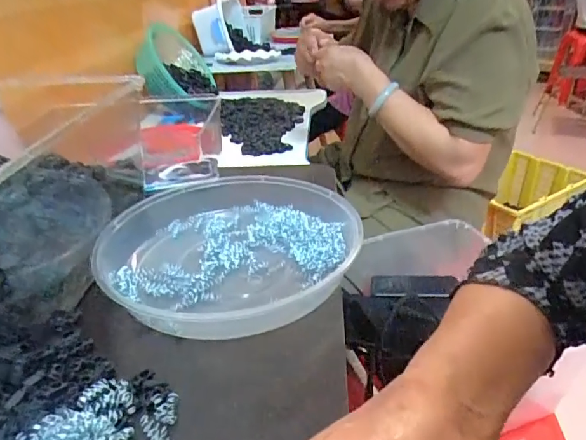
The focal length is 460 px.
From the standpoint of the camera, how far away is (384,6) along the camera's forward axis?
90.0 cm

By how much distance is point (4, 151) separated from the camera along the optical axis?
0.569 meters

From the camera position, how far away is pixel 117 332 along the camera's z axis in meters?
0.365

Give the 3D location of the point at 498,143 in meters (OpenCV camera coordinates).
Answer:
(0.349, -0.130, 0.767)

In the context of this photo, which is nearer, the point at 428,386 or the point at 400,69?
the point at 428,386

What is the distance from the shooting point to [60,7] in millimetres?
1183

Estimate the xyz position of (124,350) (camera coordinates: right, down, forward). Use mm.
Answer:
(-123, 96, 342)

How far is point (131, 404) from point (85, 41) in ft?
4.020

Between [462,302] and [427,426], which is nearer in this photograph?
[427,426]

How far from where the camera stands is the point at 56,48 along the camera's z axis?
128.7cm

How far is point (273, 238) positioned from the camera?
0.464 metres

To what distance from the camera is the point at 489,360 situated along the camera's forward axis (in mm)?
229

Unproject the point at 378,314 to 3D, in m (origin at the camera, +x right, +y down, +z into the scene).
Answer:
(0.112, 0.123, 0.597)

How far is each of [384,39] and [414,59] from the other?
22.6 cm

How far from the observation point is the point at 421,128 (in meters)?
0.750

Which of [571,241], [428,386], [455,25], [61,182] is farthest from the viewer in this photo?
[455,25]

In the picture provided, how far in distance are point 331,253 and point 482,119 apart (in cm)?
42.8

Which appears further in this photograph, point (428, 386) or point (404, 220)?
point (404, 220)

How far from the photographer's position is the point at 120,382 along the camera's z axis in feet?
1.002

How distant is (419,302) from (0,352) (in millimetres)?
502

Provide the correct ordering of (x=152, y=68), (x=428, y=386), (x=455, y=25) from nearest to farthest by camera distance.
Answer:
(x=428, y=386) < (x=455, y=25) < (x=152, y=68)

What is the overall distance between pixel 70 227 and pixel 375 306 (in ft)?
1.283

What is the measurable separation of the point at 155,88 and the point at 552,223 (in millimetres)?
1065
